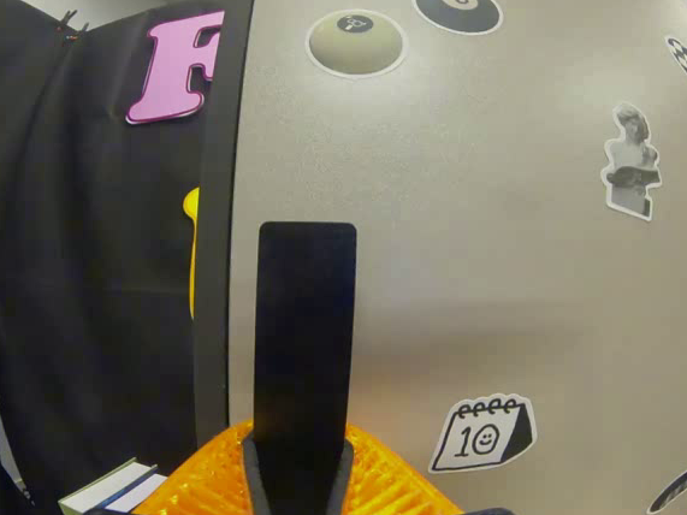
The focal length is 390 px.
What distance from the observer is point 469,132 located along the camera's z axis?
145mm

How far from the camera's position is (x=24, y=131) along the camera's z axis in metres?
0.67

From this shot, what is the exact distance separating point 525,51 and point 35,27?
3.936 feet

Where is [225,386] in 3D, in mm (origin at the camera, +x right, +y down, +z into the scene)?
(-43, 56, 136)

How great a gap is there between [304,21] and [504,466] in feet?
0.80

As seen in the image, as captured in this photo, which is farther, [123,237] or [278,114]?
[123,237]

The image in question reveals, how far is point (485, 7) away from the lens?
14.9 cm

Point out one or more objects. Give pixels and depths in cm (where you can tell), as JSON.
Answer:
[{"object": "calendar", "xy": [485, 433], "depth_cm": 13.7}, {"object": "eight-ball", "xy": [457, 7], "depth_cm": 15.0}, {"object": "shoe cabinet door", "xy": [546, 274], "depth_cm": 14.0}, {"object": "flat black vertical handle", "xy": [306, 333]}]

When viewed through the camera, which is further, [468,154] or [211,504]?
[468,154]

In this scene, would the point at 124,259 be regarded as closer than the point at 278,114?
No

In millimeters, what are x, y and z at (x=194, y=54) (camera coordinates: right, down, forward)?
(-291, -479, 664)

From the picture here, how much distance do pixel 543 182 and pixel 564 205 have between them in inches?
0.54

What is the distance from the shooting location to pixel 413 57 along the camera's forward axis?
0.15 meters

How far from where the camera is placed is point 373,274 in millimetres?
143

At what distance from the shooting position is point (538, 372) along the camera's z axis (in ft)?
0.45

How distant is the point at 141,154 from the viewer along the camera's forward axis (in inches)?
26.14

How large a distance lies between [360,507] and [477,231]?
0.369ft

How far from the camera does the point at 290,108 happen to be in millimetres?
149
